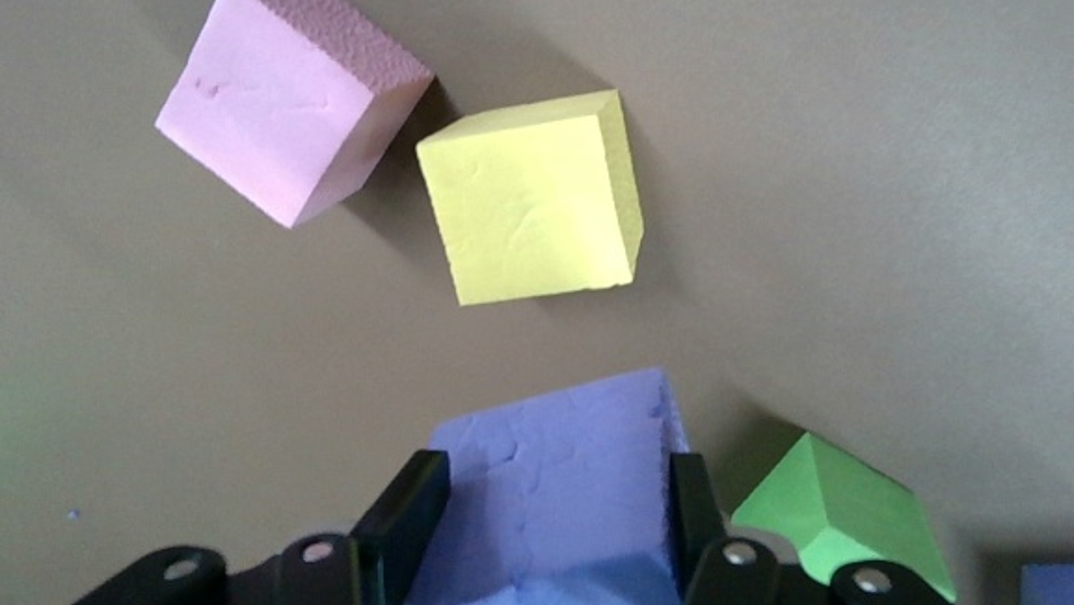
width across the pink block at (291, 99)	3.1 in
